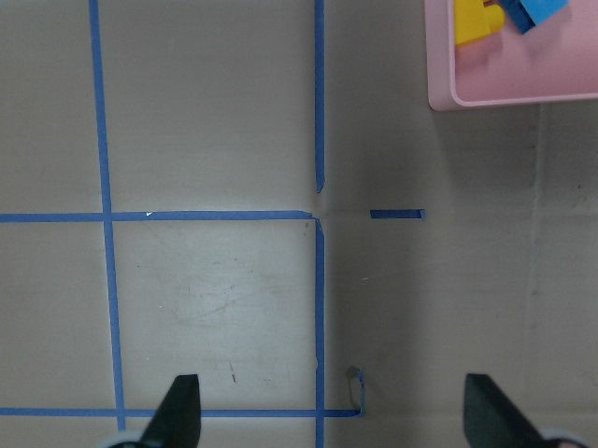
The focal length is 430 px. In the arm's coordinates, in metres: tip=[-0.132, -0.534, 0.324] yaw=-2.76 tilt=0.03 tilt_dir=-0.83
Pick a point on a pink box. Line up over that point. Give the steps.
Pink box: pixel (545, 64)
Going straight down, the gripper lands at: (317, 250)
Error right in the image: about 0.245 m
Error up in the image: about 0.196 m
Image right, in the arm's axes = (cos(yaw), sin(yaw)) = (cos(-2.76), sin(-2.76)) = (-0.928, -0.372)
Image up, in the arm's axes = (-sin(yaw), cos(yaw)) = (0.372, -0.928)
Move = error right * image right + error up * image up = 0.245 * (-0.928, -0.372) + 0.196 * (0.372, -0.928) = (-0.154, -0.273) m
New position = tip + move = (-0.132, -0.534) + (-0.154, -0.273) = (-0.286, -0.807) m
Length of the move = sqrt((-0.154)^2 + (-0.273)^2) = 0.313 m
Already lined up (within 0.02 m)? 0.313 >= 0.02, so no
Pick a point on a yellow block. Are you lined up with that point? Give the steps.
Yellow block: pixel (478, 21)
Going straight down, the gripper lands at: (317, 250)
Error right in the image: about 0.161 m
Error up in the image: about 0.231 m
Image right, in the arm's axes = (cos(yaw), sin(yaw)) = (cos(-2.76), sin(-2.76)) = (-0.928, -0.372)
Image up, in the arm's axes = (-sin(yaw), cos(yaw)) = (0.372, -0.928)
Move = error right * image right + error up * image up = 0.161 * (-0.928, -0.372) + 0.231 * (0.372, -0.928) = (-0.063, -0.274) m
New position = tip + move = (-0.132, -0.534) + (-0.063, -0.274) = (-0.195, -0.808) m
Length of the move = sqrt((-0.063)^2 + (-0.274)^2) = 0.281 m
Lined up (within 0.02 m)? 0.281 >= 0.02, so no
